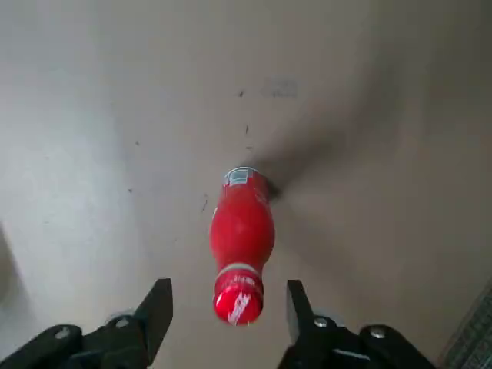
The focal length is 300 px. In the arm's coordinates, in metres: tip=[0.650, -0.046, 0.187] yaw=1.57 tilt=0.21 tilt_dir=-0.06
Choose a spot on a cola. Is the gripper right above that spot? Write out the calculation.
Cola: at (242, 231)
Spot straight below the gripper: (231, 286)
Gap right in the image ≈ 0.006 m
Gap up in the image ≈ 0.010 m
Image right, in the arm's axes = (cos(yaw), sin(yaw)) = (cos(1.57), sin(1.57)) = (0.001, 1.000)
Image up, in the arm's axes = (-sin(yaw), cos(yaw)) = (-1.000, 0.001)
Move = gap right · image right + gap up · image up = 0.006 · (0.001, 1.000) + 0.010 · (-1.000, 0.001) = (-0.010, 0.006) m
Target = tip + move = (0.650, -0.046) + (-0.010, 0.006) = (0.640, -0.040) m
Distance to move = √((-0.010)² + 0.006²) = 0.012 m
Lined up (within 0.02 m)? 0.012 < 0.02, so yes
